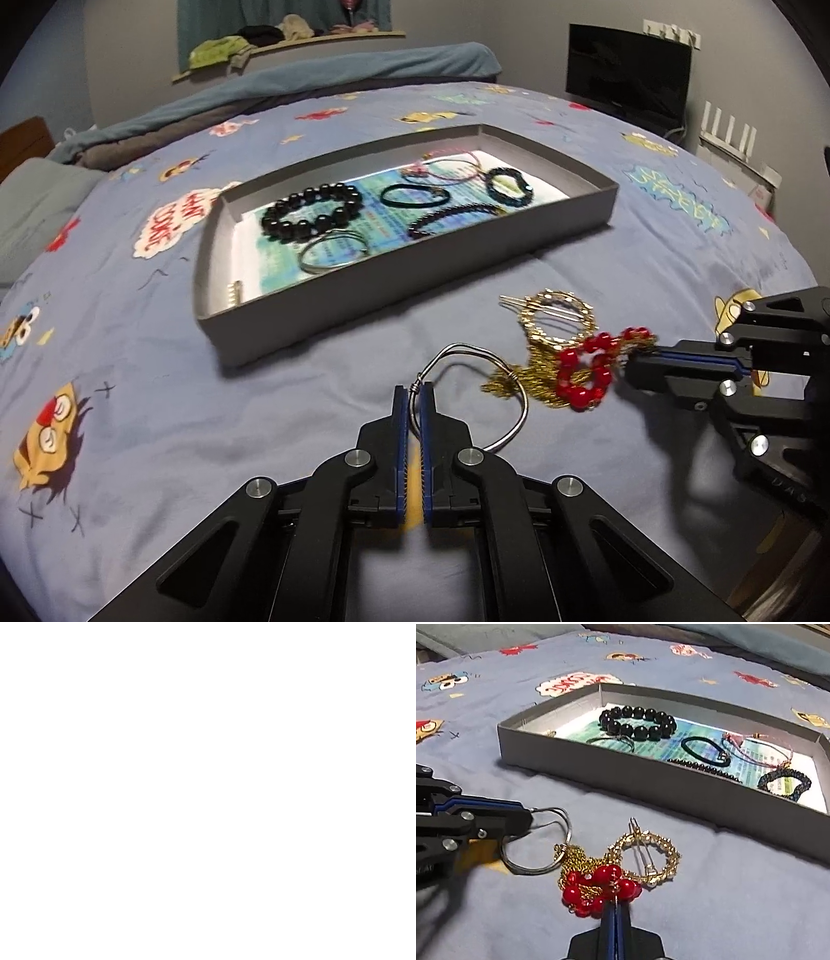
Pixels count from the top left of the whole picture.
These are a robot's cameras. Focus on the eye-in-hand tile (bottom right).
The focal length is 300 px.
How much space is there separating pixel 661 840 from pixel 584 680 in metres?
0.391

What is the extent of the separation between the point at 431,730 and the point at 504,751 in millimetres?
144

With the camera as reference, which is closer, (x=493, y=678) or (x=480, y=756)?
(x=480, y=756)

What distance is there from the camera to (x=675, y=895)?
0.139 m

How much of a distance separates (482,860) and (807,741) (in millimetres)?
345

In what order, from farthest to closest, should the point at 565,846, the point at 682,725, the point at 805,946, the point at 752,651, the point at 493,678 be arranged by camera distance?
the point at 752,651
the point at 493,678
the point at 682,725
the point at 565,846
the point at 805,946

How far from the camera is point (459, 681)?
50.0cm

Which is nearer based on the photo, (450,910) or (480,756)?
(450,910)

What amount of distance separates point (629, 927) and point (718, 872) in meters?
0.077

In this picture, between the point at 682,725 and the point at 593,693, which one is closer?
the point at 682,725

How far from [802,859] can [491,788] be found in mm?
228

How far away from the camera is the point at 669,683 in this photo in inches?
20.43

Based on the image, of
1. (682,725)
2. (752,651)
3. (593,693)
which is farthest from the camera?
(752,651)

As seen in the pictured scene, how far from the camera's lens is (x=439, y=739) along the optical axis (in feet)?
0.930

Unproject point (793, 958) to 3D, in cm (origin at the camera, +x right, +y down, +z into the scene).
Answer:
(8.3, 7.5, 10.7)

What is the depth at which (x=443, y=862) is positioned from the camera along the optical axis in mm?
107

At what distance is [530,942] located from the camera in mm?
118

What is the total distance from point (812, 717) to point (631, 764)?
485mm

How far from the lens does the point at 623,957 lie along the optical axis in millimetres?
80

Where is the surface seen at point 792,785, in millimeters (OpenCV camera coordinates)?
(158, -11, 243)

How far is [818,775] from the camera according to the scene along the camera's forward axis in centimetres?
26.3

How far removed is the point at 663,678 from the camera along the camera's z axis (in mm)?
548

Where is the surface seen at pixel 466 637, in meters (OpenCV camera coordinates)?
(-0.450, -0.482, 0.702)
